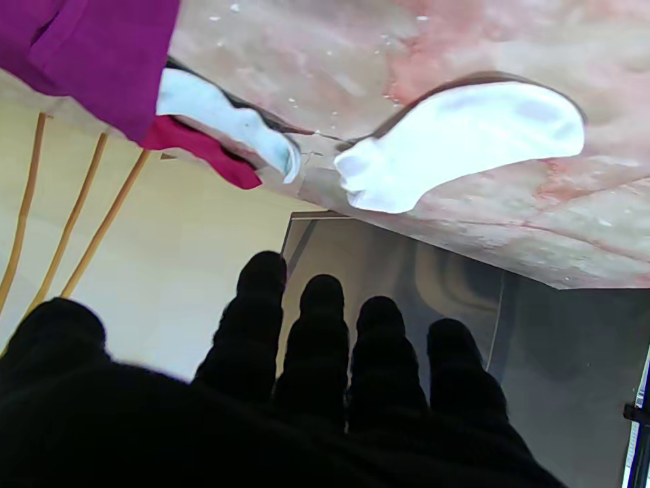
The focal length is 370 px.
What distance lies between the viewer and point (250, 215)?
0.547m

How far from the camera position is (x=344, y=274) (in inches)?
21.36

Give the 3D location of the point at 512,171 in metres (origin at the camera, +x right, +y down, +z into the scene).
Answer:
(0.126, -0.049, 0.261)

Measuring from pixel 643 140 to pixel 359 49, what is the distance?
0.145 metres

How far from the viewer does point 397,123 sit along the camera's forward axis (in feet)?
0.774

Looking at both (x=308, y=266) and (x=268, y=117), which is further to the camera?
(x=308, y=266)

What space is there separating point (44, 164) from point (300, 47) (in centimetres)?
52.9

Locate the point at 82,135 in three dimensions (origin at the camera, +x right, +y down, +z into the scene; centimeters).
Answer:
(-37.7, -16.9, 53.9)

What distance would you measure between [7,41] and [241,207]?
33.1cm

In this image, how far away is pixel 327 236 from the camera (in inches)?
21.54

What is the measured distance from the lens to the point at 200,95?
10.47 inches

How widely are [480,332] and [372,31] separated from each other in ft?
1.571

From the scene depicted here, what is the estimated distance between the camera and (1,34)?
24.8 centimetres

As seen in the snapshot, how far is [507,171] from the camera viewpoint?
0.857 feet

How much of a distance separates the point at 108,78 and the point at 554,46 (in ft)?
0.902

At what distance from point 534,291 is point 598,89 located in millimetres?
451

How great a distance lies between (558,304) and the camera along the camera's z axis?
21.76 inches

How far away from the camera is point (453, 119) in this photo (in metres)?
0.210

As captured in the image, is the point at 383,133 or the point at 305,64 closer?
the point at 305,64

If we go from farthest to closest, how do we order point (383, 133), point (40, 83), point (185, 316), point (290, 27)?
1. point (185, 316)
2. point (40, 83)
3. point (383, 133)
4. point (290, 27)

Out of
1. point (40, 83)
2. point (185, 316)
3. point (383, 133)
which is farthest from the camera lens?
point (185, 316)

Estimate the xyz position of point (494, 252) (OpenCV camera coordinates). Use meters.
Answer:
(0.208, 0.010, 0.478)

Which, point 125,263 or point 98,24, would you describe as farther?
point 125,263
